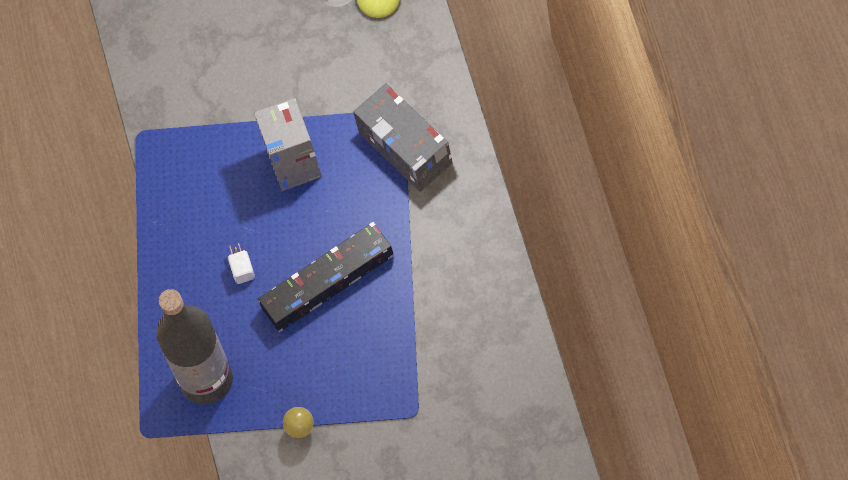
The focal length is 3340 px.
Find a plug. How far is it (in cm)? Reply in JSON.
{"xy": [241, 266], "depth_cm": 468.1}
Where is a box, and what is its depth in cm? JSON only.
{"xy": [288, 144], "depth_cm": 463.8}
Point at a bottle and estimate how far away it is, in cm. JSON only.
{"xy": [193, 350], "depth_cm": 446.2}
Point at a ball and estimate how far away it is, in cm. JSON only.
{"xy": [298, 422], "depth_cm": 457.2}
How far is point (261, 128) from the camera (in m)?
4.651
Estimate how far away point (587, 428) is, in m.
5.405
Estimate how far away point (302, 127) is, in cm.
464.6
